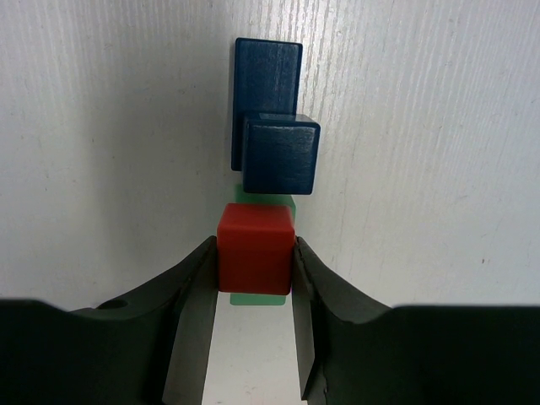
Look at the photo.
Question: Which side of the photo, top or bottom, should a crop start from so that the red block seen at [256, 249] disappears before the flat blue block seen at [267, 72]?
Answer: bottom

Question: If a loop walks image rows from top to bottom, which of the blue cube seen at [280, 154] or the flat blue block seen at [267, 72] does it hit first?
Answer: the flat blue block

